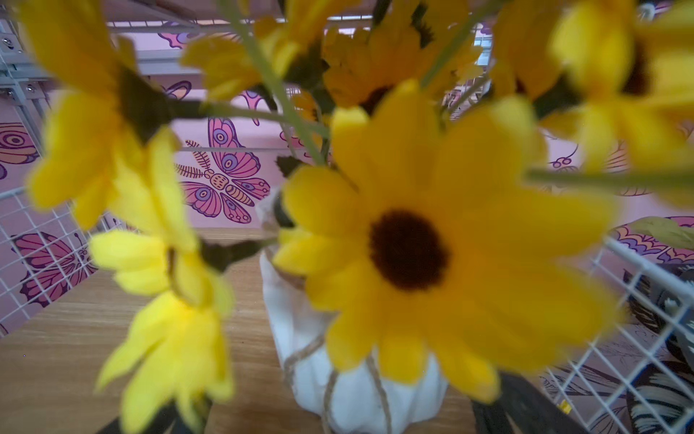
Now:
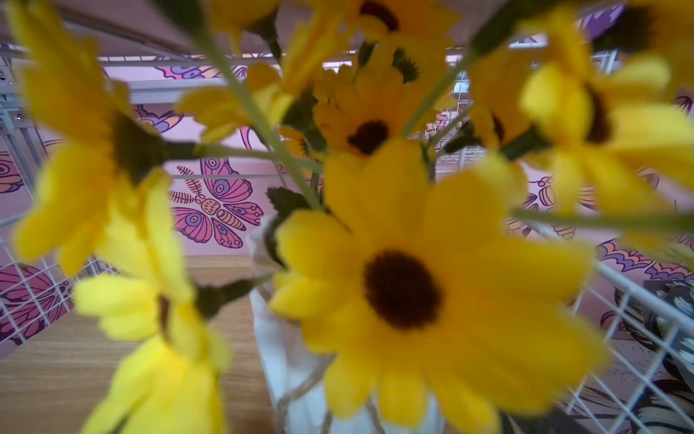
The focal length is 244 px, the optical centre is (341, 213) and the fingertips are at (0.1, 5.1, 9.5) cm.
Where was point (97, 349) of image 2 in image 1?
[117, 310]
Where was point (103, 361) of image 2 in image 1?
[123, 321]
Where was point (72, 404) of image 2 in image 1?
[96, 358]
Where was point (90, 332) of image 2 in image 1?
[110, 296]
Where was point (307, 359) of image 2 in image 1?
[313, 323]
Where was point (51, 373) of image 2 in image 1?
[77, 331]
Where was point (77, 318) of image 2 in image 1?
[97, 282]
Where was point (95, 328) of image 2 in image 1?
[112, 284]
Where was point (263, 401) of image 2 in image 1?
[272, 363]
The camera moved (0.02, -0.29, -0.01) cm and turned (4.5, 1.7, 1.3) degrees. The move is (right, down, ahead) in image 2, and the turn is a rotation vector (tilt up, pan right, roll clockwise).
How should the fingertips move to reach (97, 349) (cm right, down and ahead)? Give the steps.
In image 1: (117, 310)
Lens distortion: small
With the camera's turn undone = (117, 310) rotated by (-4.5, -1.7, -1.3) degrees = (97, 342)
Parallax in y = 342 - 349 = -7 px, too small to triangulate
Depth ~ 14.6 cm
Right of the camera ~ -14.6 cm
Down from the camera ~ 7.6 cm
From the fingertips = (right, down, depth) - fingertips = (-14.6, 7.6, 14.6) - (0.1, 5.1, 9.5) = (-14.7, 2.5, 5.1) cm
Would the fingertips close on that exact spot? no
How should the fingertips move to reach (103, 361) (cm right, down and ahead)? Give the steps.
In image 1: (123, 321)
Lens distortion: small
With the camera's turn undone = (123, 321) rotated by (-4.5, -1.7, -1.3) degrees = (103, 354)
Parallax in y = 354 - 361 = -7 px, too small to triangulate
Depth ~ 13.8 cm
Right of the camera ~ -13.5 cm
Down from the camera ~ 7.8 cm
From the fingertips = (right, down, depth) - fingertips = (-13.5, 7.8, 13.8) - (0.1, 5.1, 9.5) = (-13.6, 2.7, 4.3) cm
Would the fingertips close on that exact spot? no
